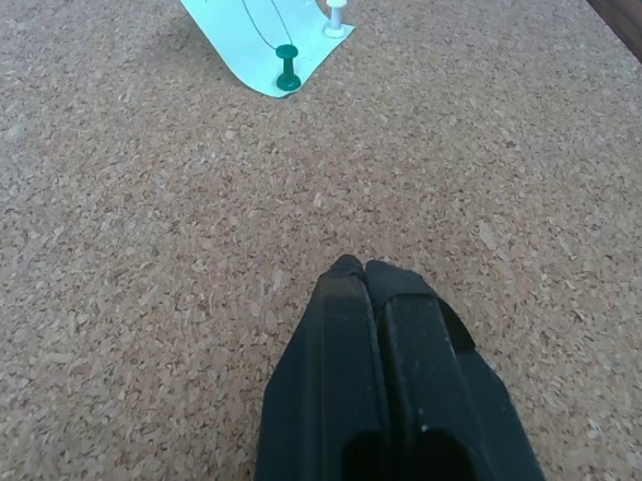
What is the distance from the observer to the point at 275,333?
0.103 metres

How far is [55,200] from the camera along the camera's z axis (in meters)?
0.127

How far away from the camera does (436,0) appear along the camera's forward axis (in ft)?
0.635

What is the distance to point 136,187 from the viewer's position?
130 mm

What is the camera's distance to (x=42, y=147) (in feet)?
0.462

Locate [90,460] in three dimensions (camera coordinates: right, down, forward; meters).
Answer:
(-0.041, 0.039, 0.088)

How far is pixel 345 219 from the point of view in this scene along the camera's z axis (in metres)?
0.122

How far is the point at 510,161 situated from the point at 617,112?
4.3 cm

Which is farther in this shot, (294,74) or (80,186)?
(294,74)

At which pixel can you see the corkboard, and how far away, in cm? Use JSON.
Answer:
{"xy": [108, 220], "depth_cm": 12.3}

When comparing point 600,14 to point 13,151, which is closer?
point 13,151

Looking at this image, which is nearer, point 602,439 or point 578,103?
point 602,439

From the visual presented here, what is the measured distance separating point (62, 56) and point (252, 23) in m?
0.069

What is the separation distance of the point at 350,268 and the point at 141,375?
0.046 metres

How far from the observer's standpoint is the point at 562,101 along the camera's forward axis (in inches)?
5.96

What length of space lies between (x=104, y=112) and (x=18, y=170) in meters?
0.030

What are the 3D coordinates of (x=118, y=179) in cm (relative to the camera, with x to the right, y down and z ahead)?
(-5.4, -1.6, 13.2)

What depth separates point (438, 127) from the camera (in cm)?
14.4
